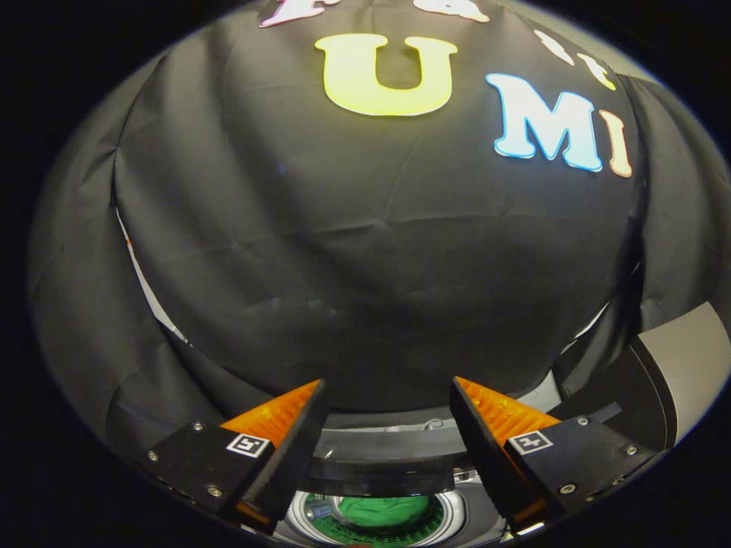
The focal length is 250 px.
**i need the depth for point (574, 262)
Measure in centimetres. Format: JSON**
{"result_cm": 62.0}

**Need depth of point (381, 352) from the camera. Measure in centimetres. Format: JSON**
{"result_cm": 67.9}

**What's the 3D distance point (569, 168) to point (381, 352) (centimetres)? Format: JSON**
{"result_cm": 84.6}

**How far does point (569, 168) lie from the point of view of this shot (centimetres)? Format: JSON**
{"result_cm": 47.8}

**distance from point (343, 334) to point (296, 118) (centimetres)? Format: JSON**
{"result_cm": 62.3}

